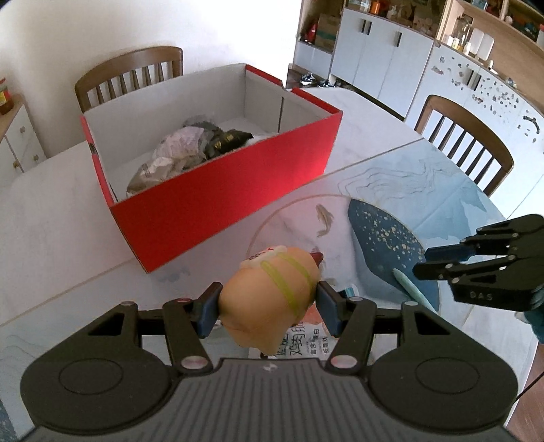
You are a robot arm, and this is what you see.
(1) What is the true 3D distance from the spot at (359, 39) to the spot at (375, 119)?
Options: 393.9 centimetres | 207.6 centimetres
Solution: 207.6 centimetres
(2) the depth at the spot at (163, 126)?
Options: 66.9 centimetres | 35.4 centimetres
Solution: 35.4 centimetres
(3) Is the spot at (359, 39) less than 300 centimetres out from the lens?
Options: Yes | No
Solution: Yes
